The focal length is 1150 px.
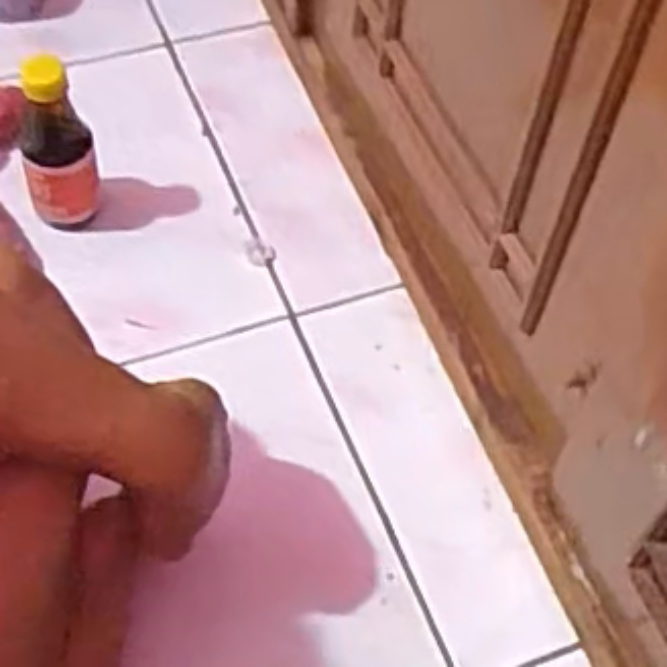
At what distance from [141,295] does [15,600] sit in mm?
340

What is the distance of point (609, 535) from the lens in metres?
0.753

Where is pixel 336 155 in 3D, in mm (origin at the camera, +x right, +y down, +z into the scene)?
(3, -150, 978)

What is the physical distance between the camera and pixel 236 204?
0.952 metres

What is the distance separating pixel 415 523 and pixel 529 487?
86 millimetres

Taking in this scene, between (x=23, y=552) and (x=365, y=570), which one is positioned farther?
(x=365, y=570)

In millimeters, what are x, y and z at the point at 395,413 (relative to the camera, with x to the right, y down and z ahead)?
(46, 60, 858)

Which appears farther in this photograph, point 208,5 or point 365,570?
point 208,5

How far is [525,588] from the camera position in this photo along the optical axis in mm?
761

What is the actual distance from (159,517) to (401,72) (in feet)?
1.301

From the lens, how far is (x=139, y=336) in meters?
0.869

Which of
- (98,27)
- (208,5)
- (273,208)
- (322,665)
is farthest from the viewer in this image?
(208,5)

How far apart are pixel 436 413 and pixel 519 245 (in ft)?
0.533

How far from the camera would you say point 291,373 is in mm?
862

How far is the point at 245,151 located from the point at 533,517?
43.7 centimetres

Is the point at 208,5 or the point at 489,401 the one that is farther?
the point at 208,5

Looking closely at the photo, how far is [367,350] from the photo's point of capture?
883mm

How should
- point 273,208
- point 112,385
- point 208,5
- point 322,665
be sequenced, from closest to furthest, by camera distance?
point 112,385, point 322,665, point 273,208, point 208,5

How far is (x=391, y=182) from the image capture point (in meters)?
0.925

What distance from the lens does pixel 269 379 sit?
854mm

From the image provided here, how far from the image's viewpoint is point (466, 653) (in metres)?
0.746

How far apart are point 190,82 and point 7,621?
604 millimetres

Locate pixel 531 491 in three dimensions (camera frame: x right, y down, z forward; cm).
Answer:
(13.6, 10.8, 78.1)
